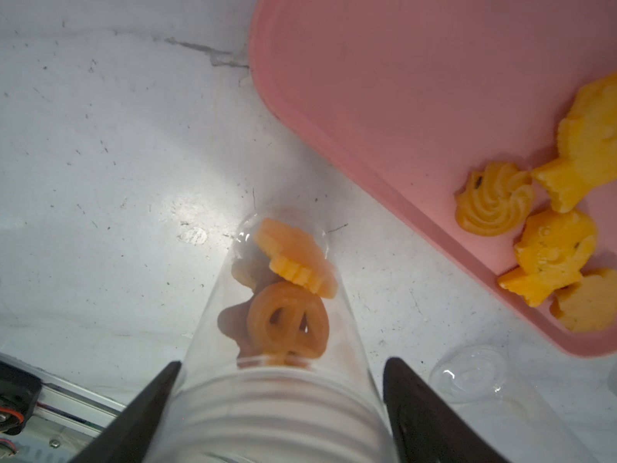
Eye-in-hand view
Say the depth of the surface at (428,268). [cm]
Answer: 18.4 cm
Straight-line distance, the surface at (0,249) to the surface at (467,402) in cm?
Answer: 37.4 cm
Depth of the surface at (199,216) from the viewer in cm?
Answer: 15.7 cm
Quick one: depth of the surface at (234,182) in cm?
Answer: 15.1 cm
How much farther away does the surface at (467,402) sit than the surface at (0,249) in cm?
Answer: 8.5 cm
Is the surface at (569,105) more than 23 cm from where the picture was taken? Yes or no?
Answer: No
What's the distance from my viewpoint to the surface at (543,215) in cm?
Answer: 16.4 cm
